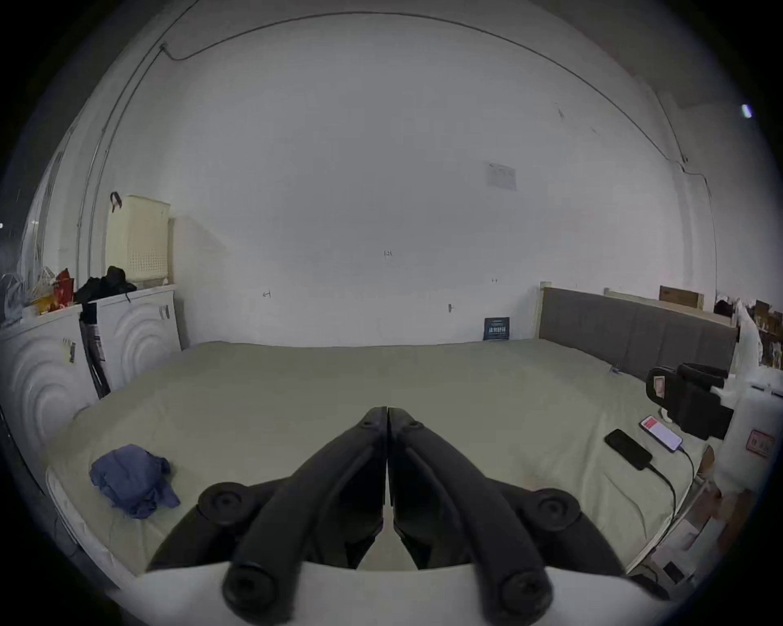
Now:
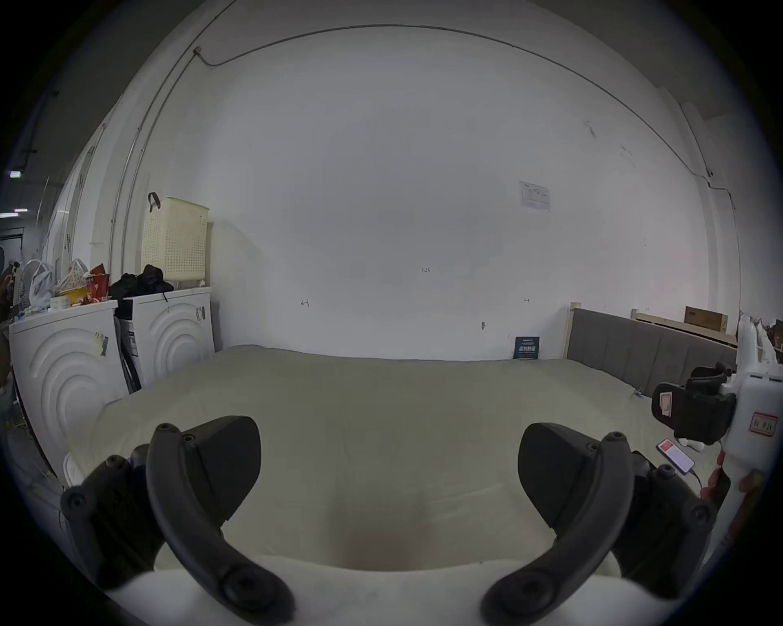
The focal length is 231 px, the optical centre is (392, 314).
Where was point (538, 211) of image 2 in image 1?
[504, 191]
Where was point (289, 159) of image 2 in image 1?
[249, 148]
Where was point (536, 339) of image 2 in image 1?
[506, 320]
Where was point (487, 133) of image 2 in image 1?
[451, 115]
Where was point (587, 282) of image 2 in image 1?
[557, 262]
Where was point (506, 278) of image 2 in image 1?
[472, 258]
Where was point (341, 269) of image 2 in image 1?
[302, 257]
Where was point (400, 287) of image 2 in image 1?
[362, 272]
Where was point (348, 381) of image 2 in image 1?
[311, 371]
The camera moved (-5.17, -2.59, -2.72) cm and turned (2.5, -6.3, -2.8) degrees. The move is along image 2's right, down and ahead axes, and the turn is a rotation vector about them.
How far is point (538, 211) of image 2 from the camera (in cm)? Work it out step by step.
Match in image 1: (504, 191)
Lens distortion: too large to triangulate
Depth by eye ≈ 109.5 cm
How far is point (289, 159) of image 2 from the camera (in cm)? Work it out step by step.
Match in image 1: (249, 148)
Lens distortion: too large to triangulate
Depth by eye ≈ 107.0 cm
